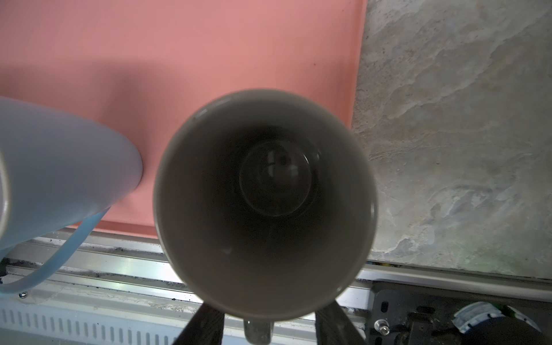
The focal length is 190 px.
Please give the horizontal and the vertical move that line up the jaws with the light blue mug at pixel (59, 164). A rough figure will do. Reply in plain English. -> Correction is 12 centimeters left and 5 centimeters up.
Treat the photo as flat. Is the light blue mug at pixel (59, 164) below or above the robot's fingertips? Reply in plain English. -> The light blue mug at pixel (59, 164) appears above the robot's fingertips in the photo.
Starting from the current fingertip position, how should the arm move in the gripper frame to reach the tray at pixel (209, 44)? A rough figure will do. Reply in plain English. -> Looks like 5 centimeters left, 11 centimeters up and 14 centimeters forward.
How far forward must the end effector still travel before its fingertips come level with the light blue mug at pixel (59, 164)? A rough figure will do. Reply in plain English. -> 5 centimeters forward.
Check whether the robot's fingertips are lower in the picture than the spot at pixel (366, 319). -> No.
